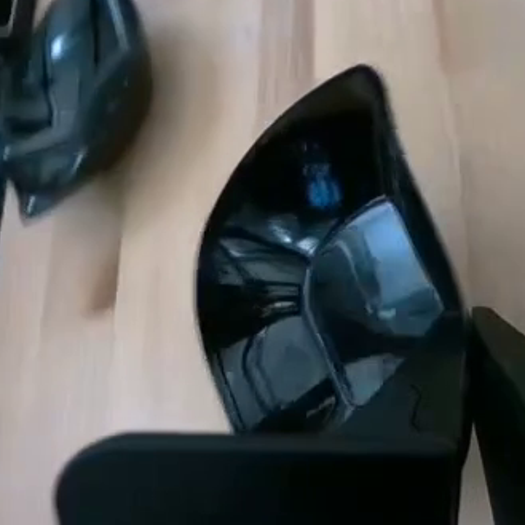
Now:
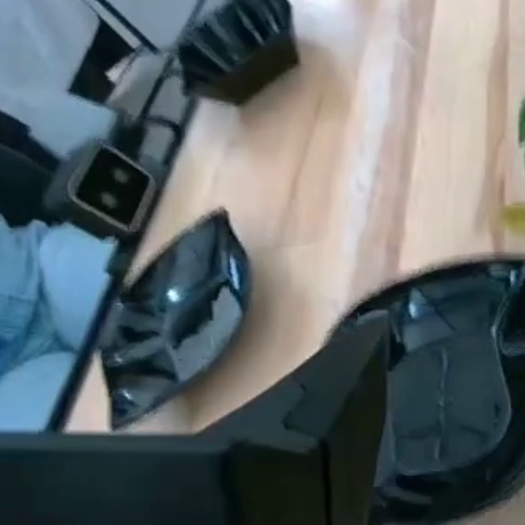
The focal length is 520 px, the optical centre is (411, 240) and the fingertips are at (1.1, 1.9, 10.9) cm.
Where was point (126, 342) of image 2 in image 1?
[14, 132]
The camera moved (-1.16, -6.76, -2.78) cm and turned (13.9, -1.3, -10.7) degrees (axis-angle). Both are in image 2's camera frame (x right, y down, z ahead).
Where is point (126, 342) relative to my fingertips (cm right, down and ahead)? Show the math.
In image 1: (14, 132)
Lens distortion: small
With the camera's turn undone = (14, 132) rotated by (-13.9, 1.3, 10.7) degrees = (60, 193)
Disparity in y = 193 - 342 = -149 px
Pixels from centre = 193 - 240 = -47 px
Depth = (focal length · move down - pixels from centre · move ahead) / disparity = (520 · (-6.76) - (-47) · (-2.78)) / (-149) = (-3515.2 - 130.66) / (-149) = -3645.86 / (-149) = 24.5 cm
Right of the camera = (x - centre x) · depth / focal length = (126 - 411) · 24.5 / 520 = -13.4 cm
Down from the camera = (y - centre y) · depth / focal length = (342 - 240) · 24.5 / 520 = 4.8 cm
Offset = (right, down, depth) - fingertips = (-13.4, 4.8, 24.5) - (1.1, 1.9, 10.9) = (-14.5, 2.9, 13.6) cm
Between the fingers? no
